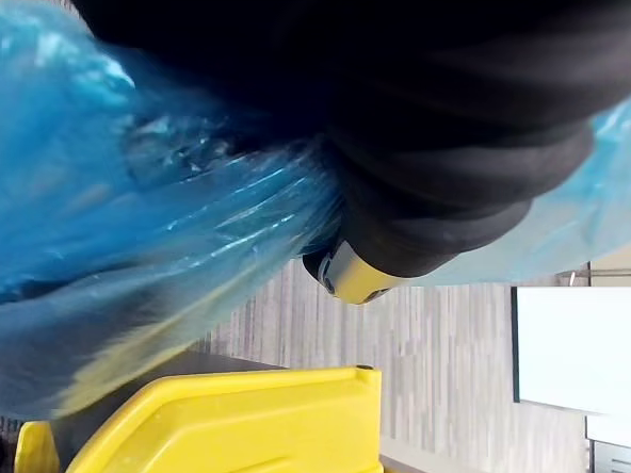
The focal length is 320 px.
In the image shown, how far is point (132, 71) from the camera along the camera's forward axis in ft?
0.204

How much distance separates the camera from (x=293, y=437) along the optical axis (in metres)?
0.278

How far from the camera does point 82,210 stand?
0.220 feet

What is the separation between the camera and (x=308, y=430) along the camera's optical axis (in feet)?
0.954

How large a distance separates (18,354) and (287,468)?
0.258m

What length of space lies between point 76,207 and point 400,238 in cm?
6.8

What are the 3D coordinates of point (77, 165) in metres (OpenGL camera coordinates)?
(-0.047, 0.014, -0.065)

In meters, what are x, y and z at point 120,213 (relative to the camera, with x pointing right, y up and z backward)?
(-0.041, 0.005, -0.069)

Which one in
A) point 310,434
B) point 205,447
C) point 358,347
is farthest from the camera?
point 358,347

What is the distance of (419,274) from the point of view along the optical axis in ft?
0.284

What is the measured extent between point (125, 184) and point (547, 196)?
120mm

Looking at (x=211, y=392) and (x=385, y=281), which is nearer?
(x=385, y=281)

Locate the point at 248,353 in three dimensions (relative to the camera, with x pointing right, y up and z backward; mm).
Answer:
(-163, -285, -781)

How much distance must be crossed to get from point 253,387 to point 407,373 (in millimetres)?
1180

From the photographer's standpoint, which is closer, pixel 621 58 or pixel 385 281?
pixel 621 58

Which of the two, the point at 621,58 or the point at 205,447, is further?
the point at 205,447

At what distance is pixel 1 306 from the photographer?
0.233 ft

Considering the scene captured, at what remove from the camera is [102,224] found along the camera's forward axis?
0.224ft

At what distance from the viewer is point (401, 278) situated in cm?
9.2

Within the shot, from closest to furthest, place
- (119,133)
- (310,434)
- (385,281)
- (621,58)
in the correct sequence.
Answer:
(621,58)
(119,133)
(385,281)
(310,434)

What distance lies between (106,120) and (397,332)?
1.300 meters

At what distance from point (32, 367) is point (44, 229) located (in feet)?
0.141

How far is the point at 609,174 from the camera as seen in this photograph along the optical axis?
108 mm
